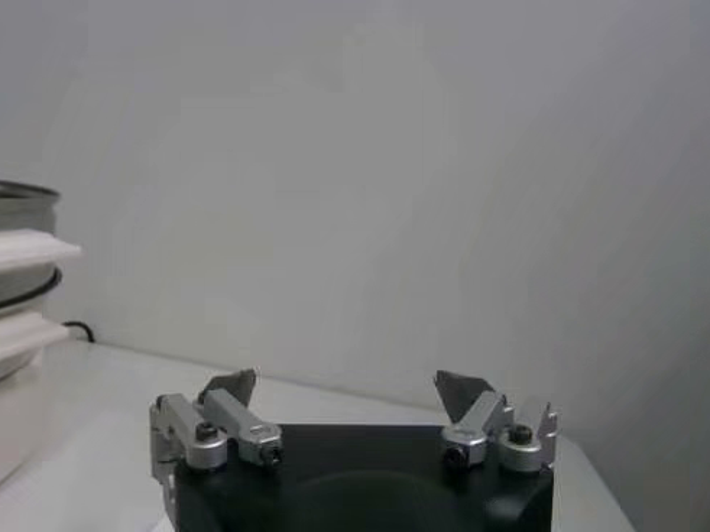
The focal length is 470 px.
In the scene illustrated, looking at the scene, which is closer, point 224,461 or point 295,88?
point 224,461

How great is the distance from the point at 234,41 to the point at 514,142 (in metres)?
0.348

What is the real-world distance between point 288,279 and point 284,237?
5.2cm

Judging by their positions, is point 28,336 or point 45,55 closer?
point 28,336

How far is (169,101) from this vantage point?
0.583 metres

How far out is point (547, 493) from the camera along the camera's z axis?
0.141 m

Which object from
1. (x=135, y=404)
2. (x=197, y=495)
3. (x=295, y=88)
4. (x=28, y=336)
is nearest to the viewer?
(x=197, y=495)

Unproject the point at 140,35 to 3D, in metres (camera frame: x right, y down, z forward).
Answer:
(-0.271, -0.291, 0.580)

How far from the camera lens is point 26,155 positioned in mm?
620

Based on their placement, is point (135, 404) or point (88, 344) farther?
point (88, 344)

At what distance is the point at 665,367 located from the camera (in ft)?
1.754

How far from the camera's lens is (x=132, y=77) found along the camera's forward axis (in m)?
0.587

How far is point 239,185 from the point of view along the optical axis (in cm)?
58.2

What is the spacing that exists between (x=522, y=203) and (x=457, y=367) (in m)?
0.204

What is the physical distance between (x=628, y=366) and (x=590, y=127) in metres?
0.263

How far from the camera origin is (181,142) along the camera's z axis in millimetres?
587

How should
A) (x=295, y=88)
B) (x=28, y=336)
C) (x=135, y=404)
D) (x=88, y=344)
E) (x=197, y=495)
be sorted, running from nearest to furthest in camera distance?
(x=197, y=495) < (x=28, y=336) < (x=135, y=404) < (x=295, y=88) < (x=88, y=344)

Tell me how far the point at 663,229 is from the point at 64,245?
22.01 inches

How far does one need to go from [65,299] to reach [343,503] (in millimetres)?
660

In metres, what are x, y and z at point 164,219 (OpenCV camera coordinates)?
(-0.250, -0.061, 0.603)

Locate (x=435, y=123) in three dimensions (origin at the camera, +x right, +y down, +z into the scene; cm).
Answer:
(8.9, -15.8, 53.4)

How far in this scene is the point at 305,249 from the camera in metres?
0.579

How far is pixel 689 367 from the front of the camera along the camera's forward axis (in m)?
0.531
